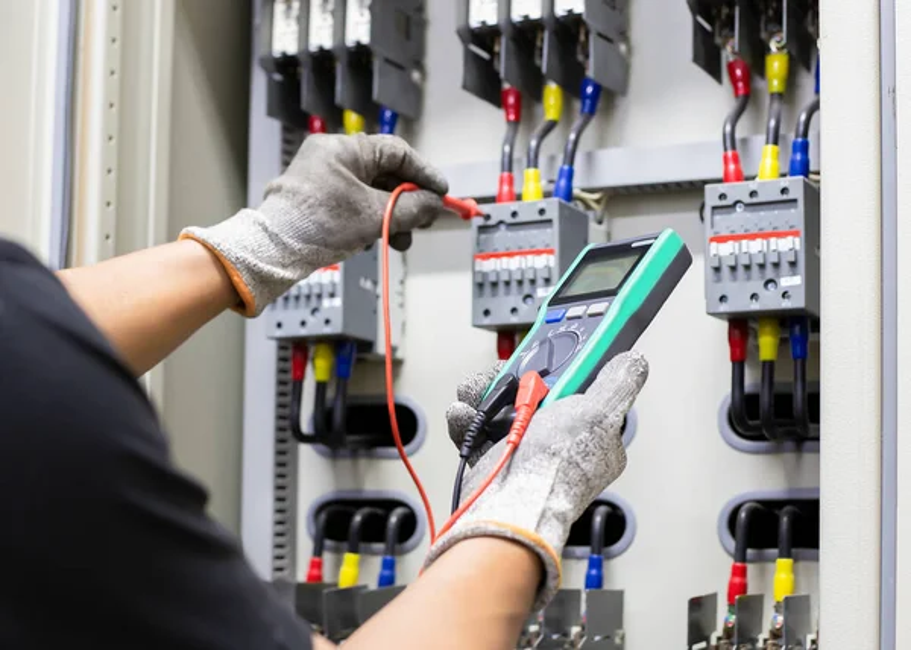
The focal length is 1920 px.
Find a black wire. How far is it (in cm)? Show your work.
Pixel: (769, 403)
Endpoints: (765, 362), (772, 441)
Apparent size = sqrt((772 - 765)^2 + (441 - 362)^2) = 79 px
Actual size: about 7.3 cm
Distance from the camera = focal length * actual size / apparent size = 1920 * 7.3 / 79 = 177.4 cm
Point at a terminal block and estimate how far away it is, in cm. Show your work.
Pixel: (762, 248)
Endpoints: (759, 315), (765, 181)
Apparent size = sqrt((765 - 759)^2 + (315 - 181)^2) = 134 px
Actual size: about 12.1 cm
Distance from the camera = focal length * actual size / apparent size = 1920 * 12.1 / 134 = 173.4 cm
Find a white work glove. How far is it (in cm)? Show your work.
Pixel: (324, 213)
Endpoints: (223, 265), (424, 161)
Apparent size = sqrt((424 - 223)^2 + (265 - 161)^2) = 226 px
Actual size: about 20.4 cm
Distance from the camera = focal length * actual size / apparent size = 1920 * 20.4 / 226 = 173.3 cm
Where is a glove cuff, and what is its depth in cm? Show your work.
Pixel: (512, 536)
Endpoints: (450, 530), (561, 570)
Apparent size = sqrt((561 - 450)^2 + (570 - 530)^2) = 118 px
Actual size: about 8.1 cm
Distance from the camera = focal length * actual size / apparent size = 1920 * 8.1 / 118 = 131.8 cm
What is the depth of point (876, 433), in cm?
148.2
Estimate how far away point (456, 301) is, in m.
2.033
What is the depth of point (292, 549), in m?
2.071
